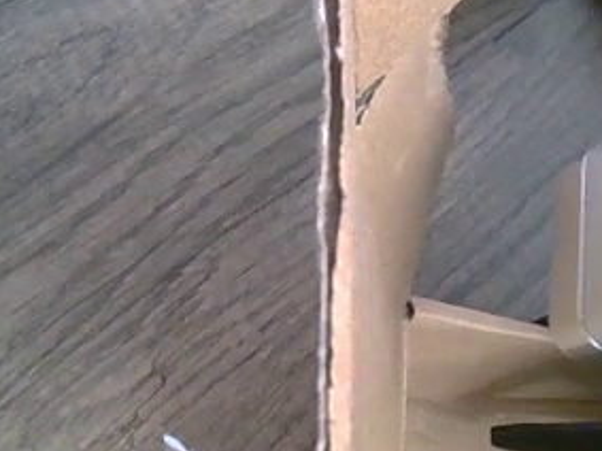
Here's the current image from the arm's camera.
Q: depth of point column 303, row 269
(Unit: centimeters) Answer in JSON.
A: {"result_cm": 27.3}
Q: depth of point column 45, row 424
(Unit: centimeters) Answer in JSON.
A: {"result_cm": 23.7}
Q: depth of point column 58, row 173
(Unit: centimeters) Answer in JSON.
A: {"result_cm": 25.8}
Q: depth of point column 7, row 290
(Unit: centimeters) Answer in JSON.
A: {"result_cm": 24.5}
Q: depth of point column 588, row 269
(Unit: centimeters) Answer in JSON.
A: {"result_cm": 15.3}
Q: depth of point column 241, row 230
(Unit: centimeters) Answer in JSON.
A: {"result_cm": 27.0}
